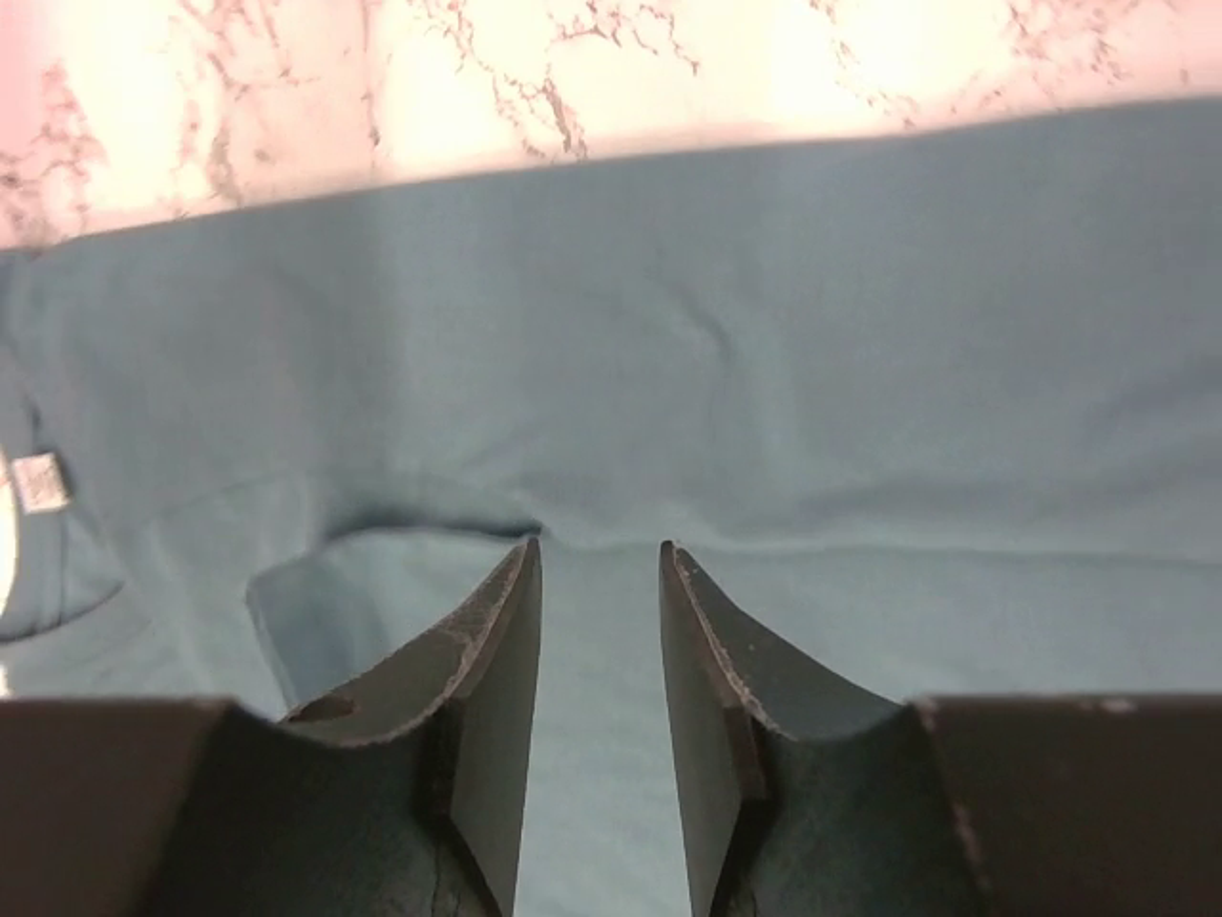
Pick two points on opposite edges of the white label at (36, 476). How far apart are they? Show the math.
Physical size ~ 2.7 cm
Edge pixels: (29, 456), (48, 510)
Size in pixels = sqrt((48 - 29)**2 + (510 - 456)**2) = 57 px
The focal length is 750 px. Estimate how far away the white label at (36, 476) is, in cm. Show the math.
Depth = focal length * physical size / size in pixels = 750 * 2.7 / 57 = 35.5 cm
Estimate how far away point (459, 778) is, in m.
0.065
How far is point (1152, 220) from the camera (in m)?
0.236
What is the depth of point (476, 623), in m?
0.103
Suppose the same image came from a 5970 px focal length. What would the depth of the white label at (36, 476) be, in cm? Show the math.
Depth = focal length * physical size / size in pixels = 5970 * 2.7 / 57 = 282.8 cm
